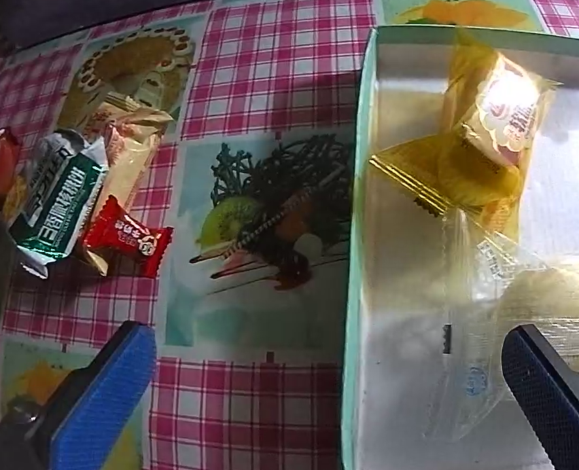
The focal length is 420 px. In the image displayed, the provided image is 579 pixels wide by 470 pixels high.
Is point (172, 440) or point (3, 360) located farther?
point (3, 360)

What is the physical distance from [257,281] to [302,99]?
109 millimetres

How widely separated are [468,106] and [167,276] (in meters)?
0.167

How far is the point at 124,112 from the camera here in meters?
0.224

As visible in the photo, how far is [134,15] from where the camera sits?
0.309 metres

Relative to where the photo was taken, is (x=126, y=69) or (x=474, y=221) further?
(x=126, y=69)

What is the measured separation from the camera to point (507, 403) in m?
0.155

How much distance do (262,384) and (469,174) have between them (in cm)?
13.0

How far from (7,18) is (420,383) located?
459mm

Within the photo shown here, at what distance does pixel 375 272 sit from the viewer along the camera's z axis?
0.189 metres

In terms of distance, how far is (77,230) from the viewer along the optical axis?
7.57 inches

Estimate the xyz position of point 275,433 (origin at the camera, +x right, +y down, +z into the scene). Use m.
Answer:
(-0.008, 0.090, 0.174)

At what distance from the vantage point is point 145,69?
0.275 meters

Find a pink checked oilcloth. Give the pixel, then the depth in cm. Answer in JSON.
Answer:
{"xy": [264, 64], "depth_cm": 25.2}

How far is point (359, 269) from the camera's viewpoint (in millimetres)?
169

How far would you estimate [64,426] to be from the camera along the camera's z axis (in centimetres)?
6.7

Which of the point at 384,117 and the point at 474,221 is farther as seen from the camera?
the point at 384,117

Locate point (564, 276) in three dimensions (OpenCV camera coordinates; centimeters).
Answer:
(10.2, 1.8, 13.2)

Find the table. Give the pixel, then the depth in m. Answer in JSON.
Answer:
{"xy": [251, 403], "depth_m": 0.181}
